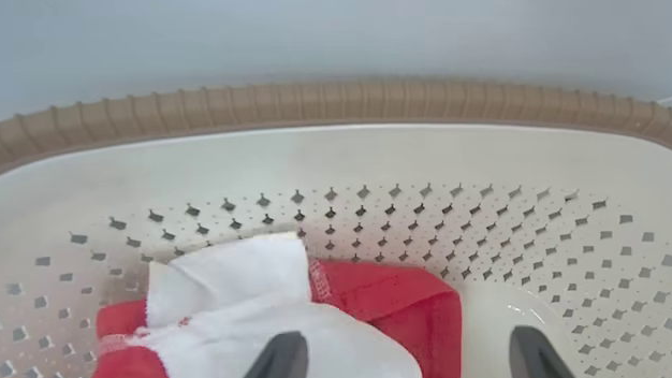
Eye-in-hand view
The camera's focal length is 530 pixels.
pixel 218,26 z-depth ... 18.8 cm
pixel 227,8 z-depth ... 18.2 cm
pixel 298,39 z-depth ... 19.5 cm
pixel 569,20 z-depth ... 19.0 cm
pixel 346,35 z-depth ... 19.4 cm
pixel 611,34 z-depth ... 19.7 cm
